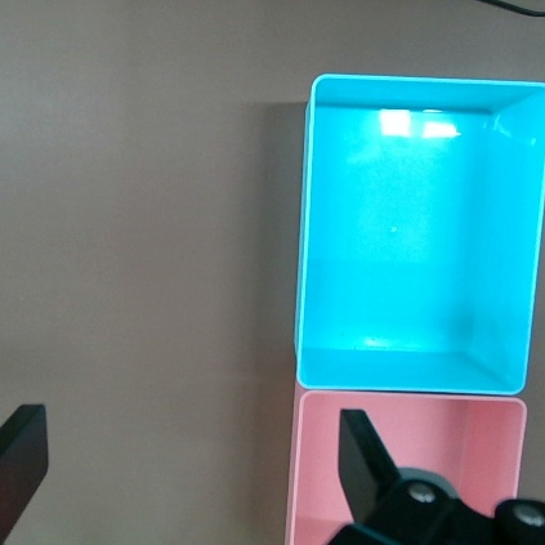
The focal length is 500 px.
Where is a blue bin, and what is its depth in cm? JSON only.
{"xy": [425, 170], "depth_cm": 59.4}
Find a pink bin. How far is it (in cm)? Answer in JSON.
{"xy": [465, 438], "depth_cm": 62.3}
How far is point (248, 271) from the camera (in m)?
0.606
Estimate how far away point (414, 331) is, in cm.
61.4
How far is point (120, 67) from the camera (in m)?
0.582
